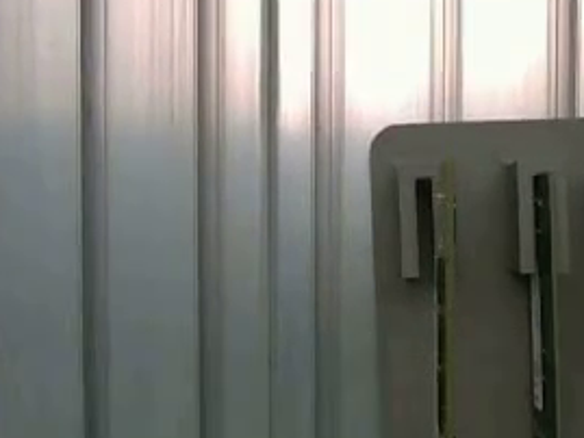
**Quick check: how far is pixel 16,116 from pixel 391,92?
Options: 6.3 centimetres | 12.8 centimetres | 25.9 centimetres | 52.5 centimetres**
12.8 centimetres

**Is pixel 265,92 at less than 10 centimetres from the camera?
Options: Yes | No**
No

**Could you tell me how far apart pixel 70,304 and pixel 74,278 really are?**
0.9 centimetres

